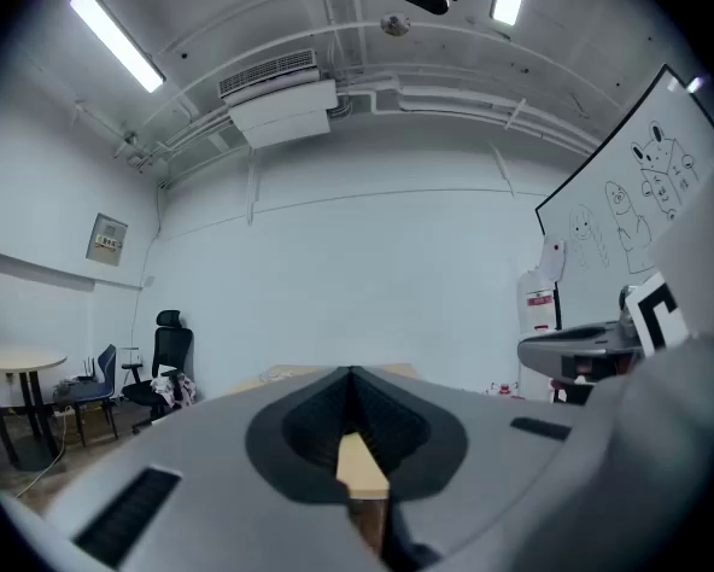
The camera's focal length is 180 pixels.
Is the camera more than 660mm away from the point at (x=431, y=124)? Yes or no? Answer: yes
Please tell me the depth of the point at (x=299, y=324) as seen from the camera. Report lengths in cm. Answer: The depth is 132.4cm.
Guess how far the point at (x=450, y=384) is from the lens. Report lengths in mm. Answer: 1163mm or so.
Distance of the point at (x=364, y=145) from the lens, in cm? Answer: Close to 155.4cm.
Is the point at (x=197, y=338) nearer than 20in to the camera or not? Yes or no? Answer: no
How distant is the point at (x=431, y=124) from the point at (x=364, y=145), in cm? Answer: Roughly 85.6cm.
